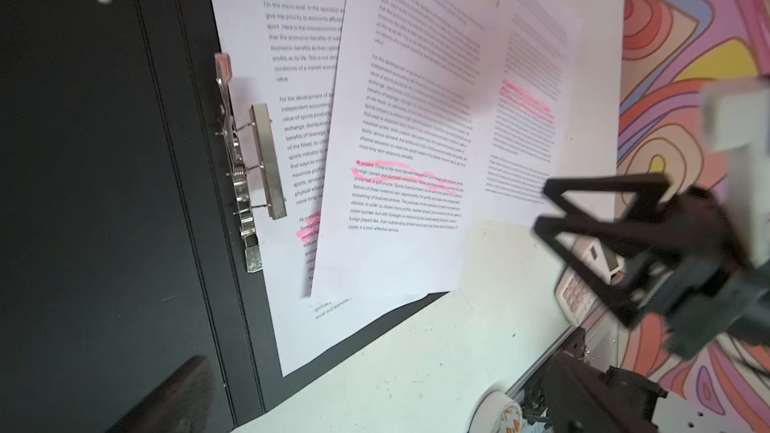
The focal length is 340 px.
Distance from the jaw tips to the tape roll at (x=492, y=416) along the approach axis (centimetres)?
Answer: Approx. 19.8 centimetres
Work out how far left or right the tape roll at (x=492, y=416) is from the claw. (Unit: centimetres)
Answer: Right: 15.7 centimetres
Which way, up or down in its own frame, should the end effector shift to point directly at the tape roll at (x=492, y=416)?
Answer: Down
